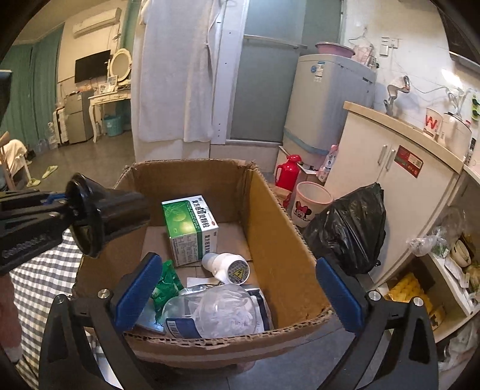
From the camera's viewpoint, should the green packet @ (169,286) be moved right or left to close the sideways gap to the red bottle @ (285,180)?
right
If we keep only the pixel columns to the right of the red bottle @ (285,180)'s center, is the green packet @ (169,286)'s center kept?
no
